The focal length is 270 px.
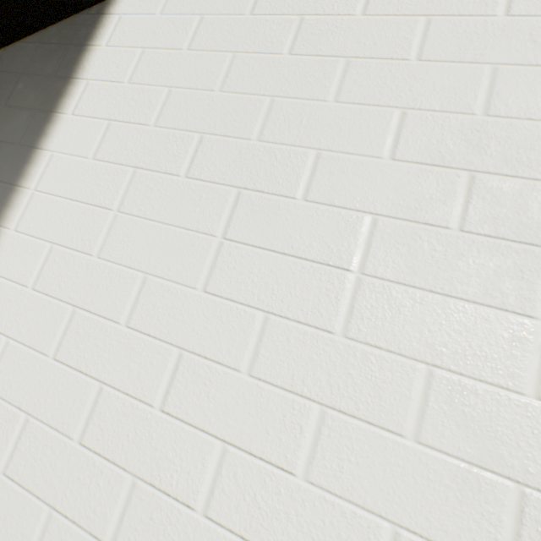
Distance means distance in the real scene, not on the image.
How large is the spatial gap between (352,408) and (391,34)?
1090mm

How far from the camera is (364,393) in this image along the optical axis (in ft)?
2.07

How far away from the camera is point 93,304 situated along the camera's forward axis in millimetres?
845

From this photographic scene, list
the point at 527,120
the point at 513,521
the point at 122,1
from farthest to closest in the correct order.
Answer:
the point at 122,1
the point at 527,120
the point at 513,521

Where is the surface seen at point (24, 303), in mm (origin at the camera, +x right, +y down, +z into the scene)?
(-824, 109, 905)

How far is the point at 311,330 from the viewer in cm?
69

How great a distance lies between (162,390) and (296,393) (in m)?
0.36

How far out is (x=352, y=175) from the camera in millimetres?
760

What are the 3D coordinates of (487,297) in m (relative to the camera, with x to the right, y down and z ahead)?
(0.50, 0.06, 0.62)

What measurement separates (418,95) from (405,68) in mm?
105

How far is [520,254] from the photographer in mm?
627

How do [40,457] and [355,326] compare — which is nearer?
[355,326]

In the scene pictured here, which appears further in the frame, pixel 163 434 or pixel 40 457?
pixel 40 457

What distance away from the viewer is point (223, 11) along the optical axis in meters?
1.02

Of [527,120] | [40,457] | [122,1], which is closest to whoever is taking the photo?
[527,120]

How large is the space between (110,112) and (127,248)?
57 cm

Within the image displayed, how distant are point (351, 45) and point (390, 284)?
777 millimetres

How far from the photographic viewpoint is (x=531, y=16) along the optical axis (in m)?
0.75

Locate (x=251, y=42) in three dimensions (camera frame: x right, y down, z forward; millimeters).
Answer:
(-67, -804, 955)

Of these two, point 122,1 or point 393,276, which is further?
point 122,1

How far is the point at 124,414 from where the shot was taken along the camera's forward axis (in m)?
0.74

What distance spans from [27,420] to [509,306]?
1.32 meters

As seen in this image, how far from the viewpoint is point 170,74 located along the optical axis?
3.29 feet
